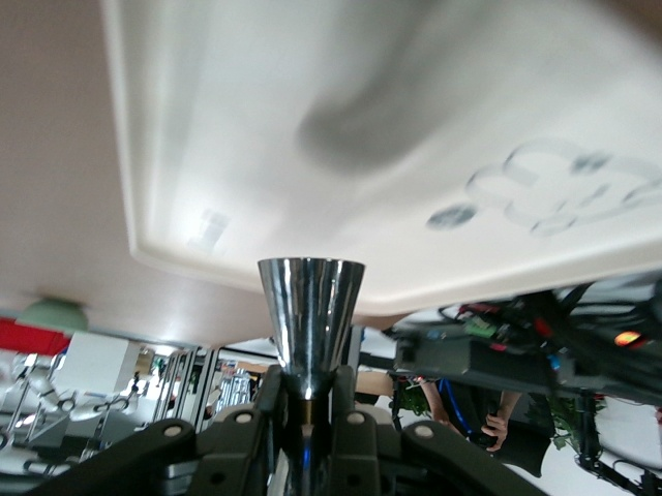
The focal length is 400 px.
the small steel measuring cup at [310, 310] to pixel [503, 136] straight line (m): 0.09
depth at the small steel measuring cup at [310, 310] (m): 0.14
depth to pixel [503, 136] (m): 0.13
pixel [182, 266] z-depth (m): 0.32
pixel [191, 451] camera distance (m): 0.11
